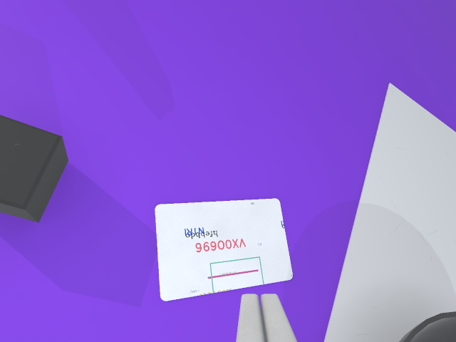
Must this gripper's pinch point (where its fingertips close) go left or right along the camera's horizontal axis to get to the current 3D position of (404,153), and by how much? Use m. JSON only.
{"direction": "right", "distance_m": 0.146}

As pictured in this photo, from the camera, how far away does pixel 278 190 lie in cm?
22.0

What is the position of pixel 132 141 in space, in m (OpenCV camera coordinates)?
(-0.059, -0.018, 0.192)

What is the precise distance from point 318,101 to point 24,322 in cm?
24.5

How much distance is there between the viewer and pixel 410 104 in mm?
306

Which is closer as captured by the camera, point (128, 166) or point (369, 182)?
point (128, 166)

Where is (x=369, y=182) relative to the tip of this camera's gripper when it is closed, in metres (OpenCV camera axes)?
(0.102, -0.046, 0.123)

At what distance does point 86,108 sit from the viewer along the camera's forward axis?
188 mm

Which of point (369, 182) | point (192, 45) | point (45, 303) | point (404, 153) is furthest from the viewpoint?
point (404, 153)

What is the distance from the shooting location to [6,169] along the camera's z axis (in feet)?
0.427

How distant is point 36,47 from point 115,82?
49 millimetres

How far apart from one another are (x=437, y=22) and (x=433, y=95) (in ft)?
0.397

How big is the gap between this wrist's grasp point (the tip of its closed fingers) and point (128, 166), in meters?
0.109

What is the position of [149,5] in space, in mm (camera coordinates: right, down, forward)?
(-58, -122, 228)

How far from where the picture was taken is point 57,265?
0.157 m

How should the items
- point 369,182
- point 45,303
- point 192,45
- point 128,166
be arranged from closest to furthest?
point 45,303 < point 128,166 < point 192,45 < point 369,182

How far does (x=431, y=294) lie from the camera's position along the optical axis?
241mm

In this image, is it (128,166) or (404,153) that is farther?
(404,153)

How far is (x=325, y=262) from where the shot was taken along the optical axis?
0.216 m

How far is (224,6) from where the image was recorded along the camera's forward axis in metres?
0.256

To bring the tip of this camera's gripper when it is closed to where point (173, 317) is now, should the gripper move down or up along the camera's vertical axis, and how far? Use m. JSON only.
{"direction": "down", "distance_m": 0.024}

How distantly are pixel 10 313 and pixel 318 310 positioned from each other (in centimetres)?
17.2

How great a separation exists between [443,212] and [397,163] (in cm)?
6.0

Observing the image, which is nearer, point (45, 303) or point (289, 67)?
point (45, 303)

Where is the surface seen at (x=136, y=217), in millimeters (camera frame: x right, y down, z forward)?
(-53, 27, 178)

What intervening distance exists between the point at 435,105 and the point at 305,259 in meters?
0.236

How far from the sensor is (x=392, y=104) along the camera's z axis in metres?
0.296
